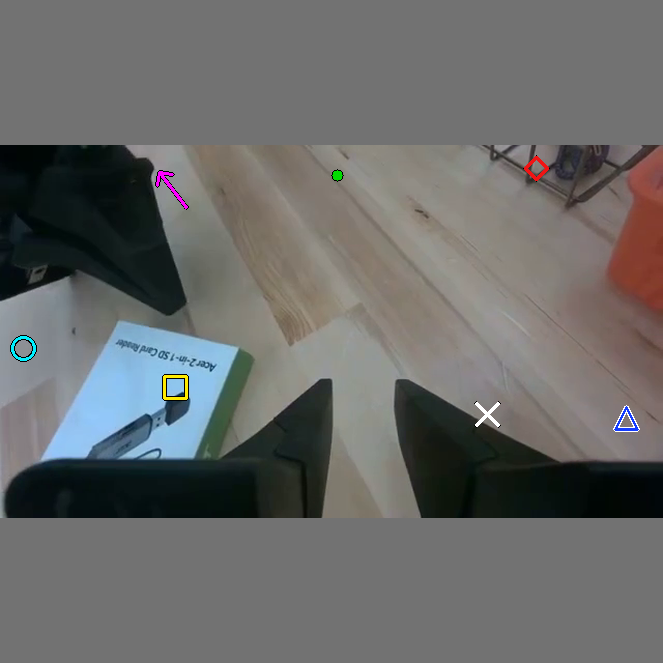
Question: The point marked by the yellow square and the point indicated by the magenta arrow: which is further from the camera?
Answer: The point indicated by the magenta arrow

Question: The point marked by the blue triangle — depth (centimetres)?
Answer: 12.8 centimetres

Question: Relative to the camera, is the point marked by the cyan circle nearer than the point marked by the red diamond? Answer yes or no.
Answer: No

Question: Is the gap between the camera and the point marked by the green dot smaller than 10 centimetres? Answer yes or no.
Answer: No

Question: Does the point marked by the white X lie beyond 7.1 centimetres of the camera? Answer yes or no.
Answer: Yes

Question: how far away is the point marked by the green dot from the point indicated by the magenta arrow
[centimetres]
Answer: 15.7 centimetres

